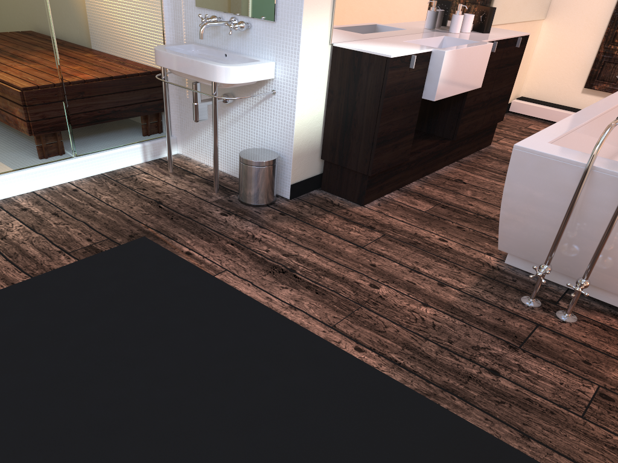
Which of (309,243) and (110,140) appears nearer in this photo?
(309,243)

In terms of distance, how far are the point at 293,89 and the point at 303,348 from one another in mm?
2240

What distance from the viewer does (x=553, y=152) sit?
211 cm

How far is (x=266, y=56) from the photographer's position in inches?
112

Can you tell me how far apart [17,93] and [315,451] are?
2779 mm

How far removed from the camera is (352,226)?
2895 mm

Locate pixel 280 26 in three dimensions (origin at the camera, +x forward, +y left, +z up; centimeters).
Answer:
(271, 15, 115)

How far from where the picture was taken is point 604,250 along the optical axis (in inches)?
86.5

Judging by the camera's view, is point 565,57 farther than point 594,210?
Yes

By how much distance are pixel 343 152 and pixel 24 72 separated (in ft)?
5.64

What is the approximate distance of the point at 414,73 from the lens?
2.90 meters

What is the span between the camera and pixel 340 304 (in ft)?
7.44

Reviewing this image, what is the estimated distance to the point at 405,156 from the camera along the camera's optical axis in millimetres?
3230

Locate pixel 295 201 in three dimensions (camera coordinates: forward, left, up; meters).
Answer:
(3.13, 0.08, 0.30)

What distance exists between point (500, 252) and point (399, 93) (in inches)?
39.3

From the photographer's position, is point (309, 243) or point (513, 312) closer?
point (513, 312)

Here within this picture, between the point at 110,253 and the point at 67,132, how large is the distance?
7.76 ft

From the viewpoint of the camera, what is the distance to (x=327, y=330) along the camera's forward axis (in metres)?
2.11

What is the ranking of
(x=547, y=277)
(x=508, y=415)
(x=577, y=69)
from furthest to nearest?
(x=577, y=69) > (x=547, y=277) > (x=508, y=415)

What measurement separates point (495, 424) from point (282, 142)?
1878 millimetres

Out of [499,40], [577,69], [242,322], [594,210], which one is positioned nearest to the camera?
[242,322]

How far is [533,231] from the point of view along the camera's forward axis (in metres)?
2.37

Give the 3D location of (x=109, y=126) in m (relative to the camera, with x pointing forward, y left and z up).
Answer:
(3.21, 1.20, 0.76)
